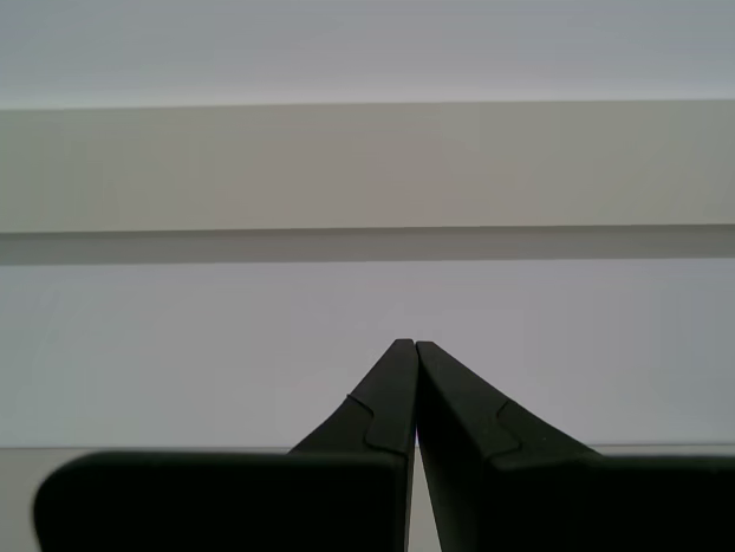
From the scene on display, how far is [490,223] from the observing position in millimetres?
408

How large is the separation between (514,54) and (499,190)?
11.6 cm

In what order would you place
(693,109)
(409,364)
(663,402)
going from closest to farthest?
1. (409,364)
2. (693,109)
3. (663,402)

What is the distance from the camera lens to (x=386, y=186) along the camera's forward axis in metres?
0.396

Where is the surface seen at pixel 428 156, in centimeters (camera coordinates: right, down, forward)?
(5.2, -10.1, 38.6)

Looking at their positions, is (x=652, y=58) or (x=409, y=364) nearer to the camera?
(x=409, y=364)

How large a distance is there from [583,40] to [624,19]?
37 millimetres

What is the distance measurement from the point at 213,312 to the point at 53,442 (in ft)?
0.807

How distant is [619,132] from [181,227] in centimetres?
38.9

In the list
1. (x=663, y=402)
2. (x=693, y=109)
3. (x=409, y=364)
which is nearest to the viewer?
(x=409, y=364)

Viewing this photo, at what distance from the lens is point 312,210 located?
0.405m

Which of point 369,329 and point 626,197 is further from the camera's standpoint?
point 369,329

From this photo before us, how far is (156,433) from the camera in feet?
1.645

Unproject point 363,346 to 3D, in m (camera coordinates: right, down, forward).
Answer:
(-0.004, 0.073, 0.470)

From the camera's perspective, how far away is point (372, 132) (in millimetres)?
381

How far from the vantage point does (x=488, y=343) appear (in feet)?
1.533

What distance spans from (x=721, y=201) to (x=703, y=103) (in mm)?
90

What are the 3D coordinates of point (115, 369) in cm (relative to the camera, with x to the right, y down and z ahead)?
(-26.7, 9.9, 48.3)

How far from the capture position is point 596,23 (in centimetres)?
37.8

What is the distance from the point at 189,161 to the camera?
39.2 cm

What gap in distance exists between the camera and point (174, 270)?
1.483 ft

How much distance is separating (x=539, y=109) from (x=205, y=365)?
0.403m

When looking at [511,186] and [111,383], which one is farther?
[111,383]
